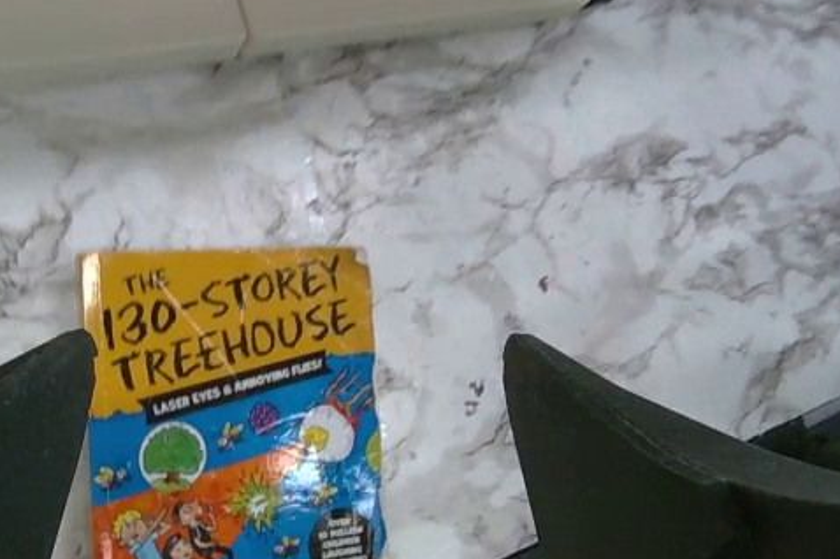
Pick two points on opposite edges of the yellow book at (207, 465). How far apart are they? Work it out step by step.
True size ≈ 12.8 cm
Edge pixels: (91, 470), (379, 458)
Apparent size = √((379 − 91)² + (470 − 458)²) = 288 px
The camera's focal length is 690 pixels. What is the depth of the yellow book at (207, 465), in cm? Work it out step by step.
Distance = focal length × true size ÷ apparent size = 690 × 12.8 ÷ 288 = 30.7 cm
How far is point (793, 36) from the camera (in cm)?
55.5
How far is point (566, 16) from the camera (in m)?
0.433
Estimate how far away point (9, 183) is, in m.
0.300
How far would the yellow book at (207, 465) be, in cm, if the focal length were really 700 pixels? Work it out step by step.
Distance = focal length × true size ÷ apparent size = 700 × 12.8 ÷ 288 = 31.1 cm
